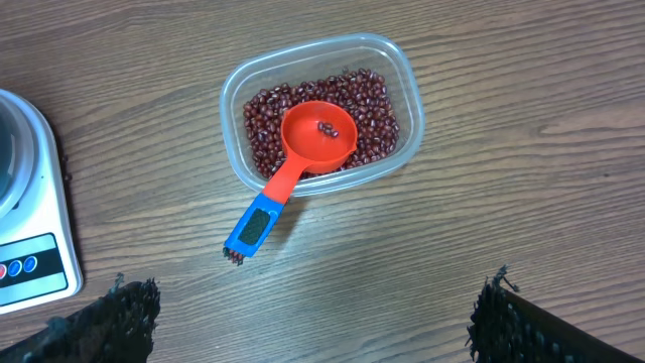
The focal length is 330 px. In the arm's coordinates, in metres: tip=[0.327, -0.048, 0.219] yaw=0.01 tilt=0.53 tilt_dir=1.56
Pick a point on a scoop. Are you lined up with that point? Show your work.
Scoop: at (316, 151)
Going straight down, the gripper lands at: (317, 239)
Offset right in the image ≈ -0.001 m
Offset up in the image ≈ 0.077 m
Image right, in the arm's axes = (cos(yaw), sin(yaw)) = (cos(0.01), sin(0.01)) = (1.000, 0.010)
Image up, in the arm's axes = (-sin(yaw), cos(yaw)) = (-0.010, 1.000)
Move = offset right × image right + offset up × image up = -0.001 × (1.000, 0.010) + 0.077 × (-0.010, 1.000) = (-0.002, 0.077) m
Target = tip + move = (0.327, -0.048) + (-0.002, 0.077) = (0.325, 0.029) m
Distance to move = √((-0.002)² + 0.077²) = 0.077 m
Lined up (within 0.02 m)? 0.077 ≥ 0.02, so no
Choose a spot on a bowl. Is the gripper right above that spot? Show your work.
Bowl: at (316, 59)
Going straight down, the gripper lands at: (317, 239)
Offset right in the image ≈ -0.001 m
Offset up in the image ≈ 0.156 m
Image right, in the arm's axes = (cos(yaw), sin(yaw)) = (cos(0.01), sin(0.01)) = (1.000, 0.010)
Image up, in the arm's axes = (-sin(yaw), cos(yaw)) = (-0.010, 1.000)
Move = offset right × image right + offset up × image up = -0.001 × (1.000, 0.010) + 0.156 × (-0.010, 1.000) = (-0.003, 0.156) m
Target = tip + move = (0.327, -0.048) + (-0.003, 0.156) = (0.324, 0.108) m
Distance to move = √((-0.003)² + 0.156²) = 0.156 m
Lined up (within 0.02 m)? 0.156 ≥ 0.02, so no
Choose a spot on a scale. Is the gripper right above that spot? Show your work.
Scale: at (41, 278)
Going straight down, the gripper lands at: (317, 239)
Offset right in the image ≈ -0.256 m
Offset up in the image ≈ -0.036 m
Image right, in the arm's axes = (cos(yaw), sin(yaw)) = (cos(0.01), sin(0.01)) = (1.000, 0.010)
Image up, in the arm's axes = (-sin(yaw), cos(yaw)) = (-0.010, 1.000)
Move = offset right × image right + offset up × image up = -0.256 × (1.000, 0.010) + (-0.036) × (-0.010, 1.000) = (-0.256, -0.039) m
Target = tip + move = (0.327, -0.048) + (-0.256, -0.039) = (0.071, -0.087) m
Distance to move = √((-0.256)² + (-0.039)²) = 0.259 m
Lined up (within 0.02 m)? 0.259 ≥ 0.02, so no
